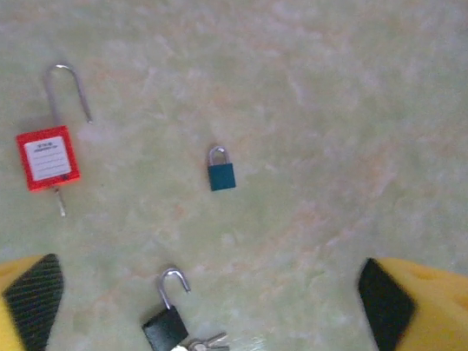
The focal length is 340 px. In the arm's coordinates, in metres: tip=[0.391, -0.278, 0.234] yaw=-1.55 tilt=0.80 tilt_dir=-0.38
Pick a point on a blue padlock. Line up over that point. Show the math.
Blue padlock: at (222, 175)
Spot straight below the gripper: (118, 230)
Error right in the picture ~ 0.093 m
Error up in the picture ~ 0.052 m
Picture right, in the arm's axes = (cos(yaw), sin(yaw)) = (cos(-1.55), sin(-1.55)) = (0.021, -1.000)
Picture up, in the arm's axes = (-sin(yaw), cos(yaw)) = (1.000, 0.021)
Move = error right * picture right + error up * picture up = 0.093 * (0.021, -1.000) + 0.052 * (1.000, 0.021) = (0.054, -0.092) m
Goal = tip + move = (0.391, -0.278) + (0.054, -0.092) = (0.445, -0.370) m
Length of the move = sqrt(0.054**2 + (-0.092)**2) = 0.107 m
Lined up before the move (within 0.02 m)? 0.107 >= 0.02, so no
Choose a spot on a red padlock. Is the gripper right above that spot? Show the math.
Red padlock: at (48, 159)
Spot straight below the gripper: (118, 230)
Error right in the picture ~ -0.060 m
Error up in the picture ~ 0.054 m
Picture right, in the arm's axes = (cos(yaw), sin(yaw)) = (cos(-1.55), sin(-1.55)) = (0.021, -1.000)
Picture up, in the arm's axes = (-sin(yaw), cos(yaw)) = (1.000, 0.021)
Move = error right * picture right + error up * picture up = -0.060 * (0.021, -1.000) + 0.054 * (1.000, 0.021) = (0.053, 0.061) m
Goal = tip + move = (0.391, -0.278) + (0.053, 0.061) = (0.444, -0.217) m
Length of the move = sqrt(0.053**2 + 0.061**2) = 0.081 m
Lined up (within 0.02 m)? 0.081 >= 0.02, so no
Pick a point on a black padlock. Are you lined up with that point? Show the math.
Black padlock: at (165, 329)
Spot straight below the gripper: (118, 230)
Error right in the picture ~ 0.042 m
Error up in the picture ~ -0.081 m
Picture right, in the arm's axes = (cos(yaw), sin(yaw)) = (cos(-1.55), sin(-1.55)) = (0.021, -1.000)
Picture up, in the arm's axes = (-sin(yaw), cos(yaw)) = (1.000, 0.021)
Move = error right * picture right + error up * picture up = 0.042 * (0.021, -1.000) + (-0.081) * (1.000, 0.021) = (-0.080, -0.044) m
Goal = tip + move = (0.391, -0.278) + (-0.080, -0.044) = (0.311, -0.322) m
Length of the move = sqrt((-0.080)**2 + (-0.044)**2) = 0.091 m
Lined up (within 0.02 m)? 0.091 >= 0.02, so no
